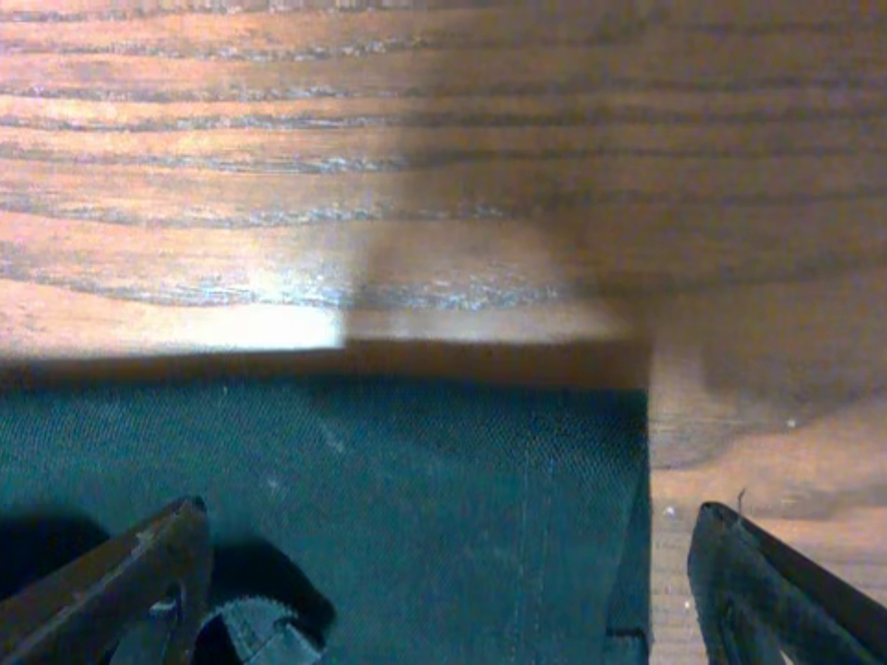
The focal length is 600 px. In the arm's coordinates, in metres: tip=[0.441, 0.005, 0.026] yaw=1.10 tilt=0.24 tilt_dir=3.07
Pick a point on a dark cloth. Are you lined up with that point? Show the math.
Dark cloth: pixel (429, 507)
Where the gripper would land: (464, 466)
Error right in the image ≈ -0.008 m
Error up in the image ≈ -0.011 m
Image right, in the arm's axes = (cos(yaw), sin(yaw)) = (cos(1.10), sin(1.10)) = (0.454, 0.891)
Image up, in the arm's axes = (-sin(yaw), cos(yaw)) = (-0.891, 0.454)
Move = error right · image right + error up · image up = -0.008 · (0.454, 0.891) + (-0.011) · (-0.891, 0.454) = (0.006, -0.012) m
Target = tip + move = (0.441, 0.005) + (0.006, -0.012) = (0.447, -0.007) m
Distance to move = √(0.006² + (-0.012)²) = 0.013 m
Lined up (within 0.02 m)? 0.013 < 0.02, so yes
